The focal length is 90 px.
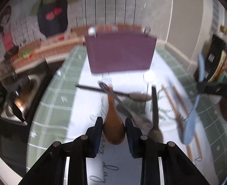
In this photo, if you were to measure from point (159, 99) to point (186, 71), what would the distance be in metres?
0.199

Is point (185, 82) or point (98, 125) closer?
point (98, 125)

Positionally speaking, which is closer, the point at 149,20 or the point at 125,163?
the point at 125,163

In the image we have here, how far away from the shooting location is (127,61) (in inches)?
9.39

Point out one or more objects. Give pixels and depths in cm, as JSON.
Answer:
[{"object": "purple caddy", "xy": [121, 52], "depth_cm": 21.9}, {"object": "white printed mat", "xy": [86, 108], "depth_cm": 18.6}, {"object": "wooden spoon", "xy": [114, 129], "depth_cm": 11.3}]

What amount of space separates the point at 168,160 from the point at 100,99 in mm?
173

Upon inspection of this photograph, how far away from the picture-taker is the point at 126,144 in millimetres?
137

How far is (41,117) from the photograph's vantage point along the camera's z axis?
0.482ft

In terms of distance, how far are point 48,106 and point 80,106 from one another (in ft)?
0.247

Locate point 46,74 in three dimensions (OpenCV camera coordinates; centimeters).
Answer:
(-22.2, -6.3, 24.8)

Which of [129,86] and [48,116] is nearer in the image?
[48,116]

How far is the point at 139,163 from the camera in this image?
4.47 inches

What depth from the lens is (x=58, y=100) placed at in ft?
0.612

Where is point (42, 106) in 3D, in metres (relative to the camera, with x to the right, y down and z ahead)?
(-0.158, 0.030, 0.163)

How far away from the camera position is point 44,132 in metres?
0.128

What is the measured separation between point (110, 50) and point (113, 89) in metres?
0.094

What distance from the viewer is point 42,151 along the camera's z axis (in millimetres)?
99

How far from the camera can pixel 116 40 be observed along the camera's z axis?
0.631 feet
